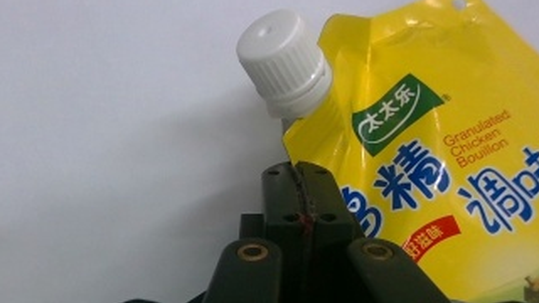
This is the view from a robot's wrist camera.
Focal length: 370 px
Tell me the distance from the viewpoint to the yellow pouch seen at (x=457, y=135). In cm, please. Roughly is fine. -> 10
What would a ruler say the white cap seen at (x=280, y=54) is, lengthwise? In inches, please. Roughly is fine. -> 1
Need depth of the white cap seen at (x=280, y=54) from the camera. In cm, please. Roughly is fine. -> 8
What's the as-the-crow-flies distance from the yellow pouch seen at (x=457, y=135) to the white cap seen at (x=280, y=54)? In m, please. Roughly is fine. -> 0.06
